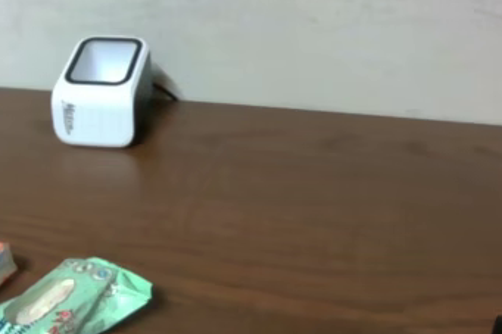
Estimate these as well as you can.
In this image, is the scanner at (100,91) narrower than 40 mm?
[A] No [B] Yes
A
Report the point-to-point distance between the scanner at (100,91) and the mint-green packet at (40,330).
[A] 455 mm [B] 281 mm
B
